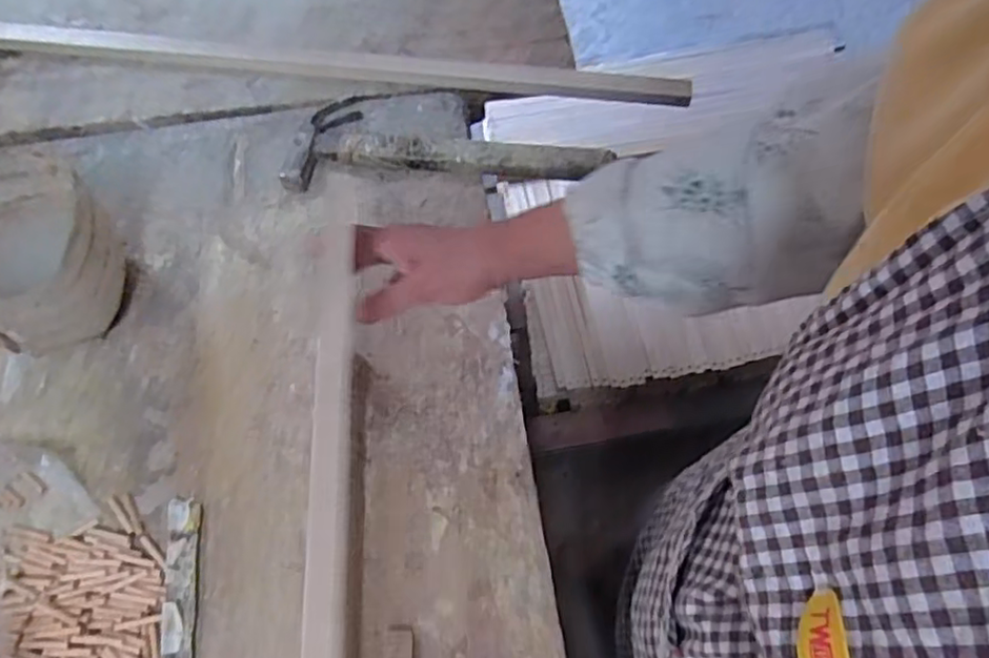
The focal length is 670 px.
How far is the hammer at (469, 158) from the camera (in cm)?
72.5
